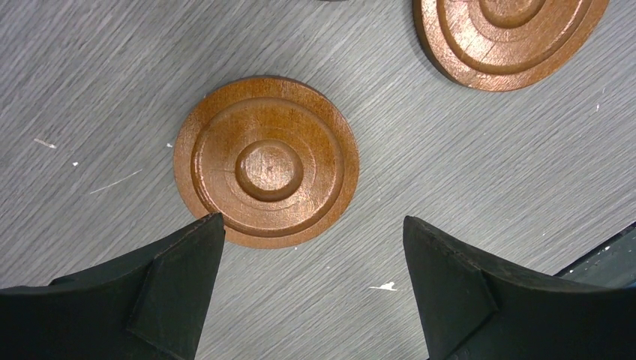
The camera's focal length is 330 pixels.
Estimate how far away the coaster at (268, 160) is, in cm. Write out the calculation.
Real size ~ 10.9 cm
Edges: (194, 109), (340, 215)
Apparent size = sqrt((340 - 194)**2 + (215 - 109)**2) = 180 px
Distance = focal length * real size / apparent size = 330 * 10.9 / 180 = 20.0 cm
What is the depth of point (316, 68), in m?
0.184
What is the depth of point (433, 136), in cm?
21.0
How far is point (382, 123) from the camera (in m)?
0.202
